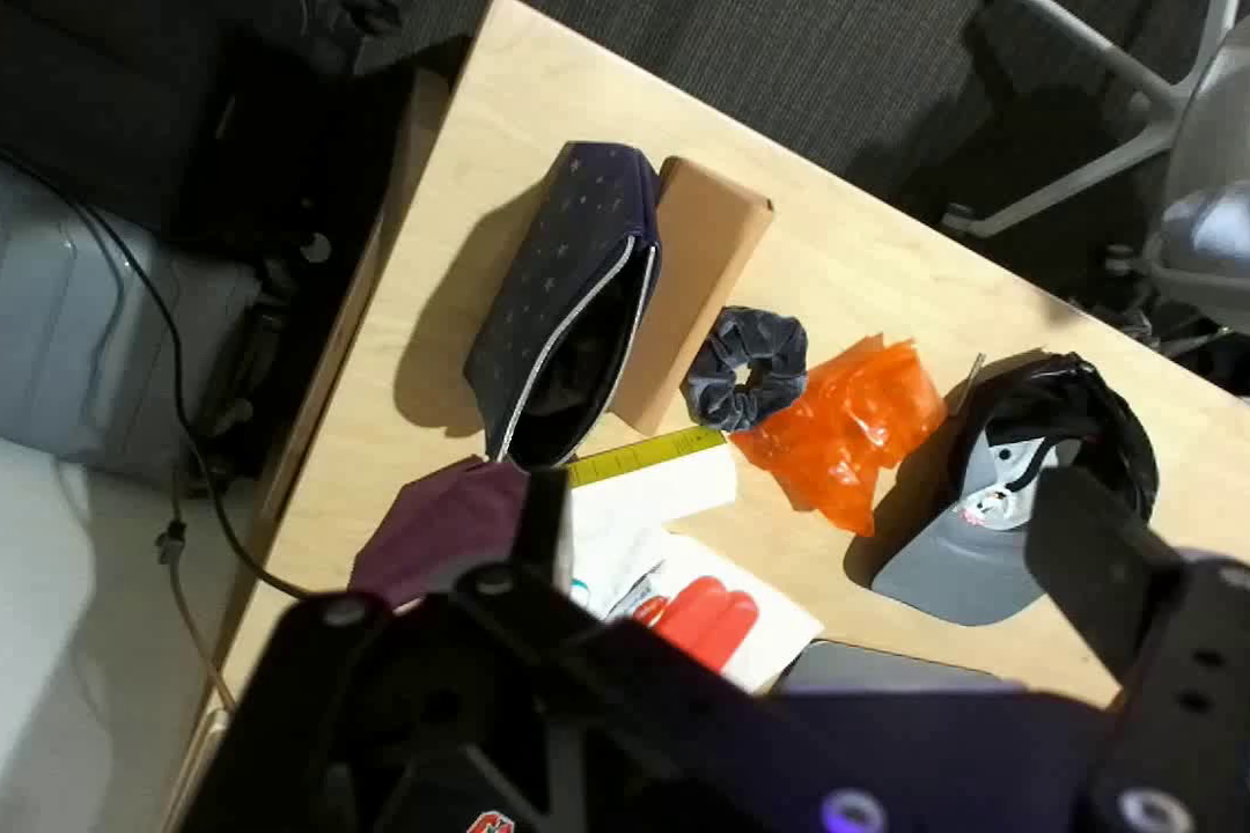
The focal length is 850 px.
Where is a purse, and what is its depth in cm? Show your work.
Pixel: (568, 277)
Opposite edges: (502, 461), (638, 149)
Span in pixels = sqrt((638 - 502)^2 + (461 - 149)^2) = 340 px
Actual span ≈ 19.0 cm
Depth = focal length * actual span / span in pixels = 850 * 19.0 / 340 = 47.5 cm
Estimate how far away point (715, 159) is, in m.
0.53
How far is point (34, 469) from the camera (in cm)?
111.2
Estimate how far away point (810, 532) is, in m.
0.70
